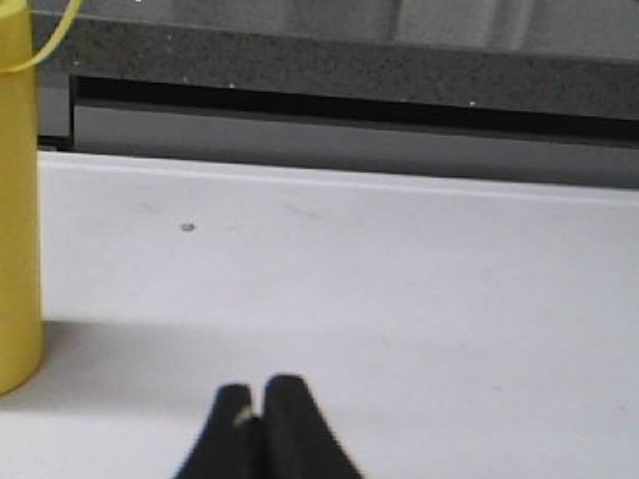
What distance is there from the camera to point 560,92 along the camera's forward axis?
578 mm

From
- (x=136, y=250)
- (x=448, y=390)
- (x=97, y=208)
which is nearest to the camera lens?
(x=448, y=390)

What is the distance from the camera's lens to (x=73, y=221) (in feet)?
1.633

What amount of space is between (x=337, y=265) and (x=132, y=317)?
0.409ft

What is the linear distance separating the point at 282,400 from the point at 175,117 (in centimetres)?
49.4

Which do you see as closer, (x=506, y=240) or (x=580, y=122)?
(x=506, y=240)

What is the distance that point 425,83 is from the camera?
22.24 inches

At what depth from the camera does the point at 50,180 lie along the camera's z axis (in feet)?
1.767

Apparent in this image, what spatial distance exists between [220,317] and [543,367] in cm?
15.9

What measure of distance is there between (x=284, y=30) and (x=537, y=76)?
16.7cm

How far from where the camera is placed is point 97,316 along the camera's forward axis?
0.423 meters

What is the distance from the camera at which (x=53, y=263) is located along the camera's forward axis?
45.8cm

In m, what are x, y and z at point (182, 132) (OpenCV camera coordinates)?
(-0.094, -0.073, 0.587)

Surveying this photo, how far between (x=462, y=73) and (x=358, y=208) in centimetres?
11.0

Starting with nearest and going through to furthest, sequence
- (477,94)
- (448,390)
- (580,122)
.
(448,390) → (477,94) → (580,122)

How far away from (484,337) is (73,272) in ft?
0.712

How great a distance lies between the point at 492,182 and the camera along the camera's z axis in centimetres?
61.9

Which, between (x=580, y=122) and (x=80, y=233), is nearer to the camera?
(x=80, y=233)

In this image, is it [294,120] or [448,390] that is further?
[294,120]

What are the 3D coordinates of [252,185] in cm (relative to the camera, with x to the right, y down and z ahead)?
(-4.4, -3.5, 56.6)

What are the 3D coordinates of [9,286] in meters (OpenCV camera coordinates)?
(-0.126, 0.019, 0.347)

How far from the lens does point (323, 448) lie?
94 millimetres

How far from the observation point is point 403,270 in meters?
0.498
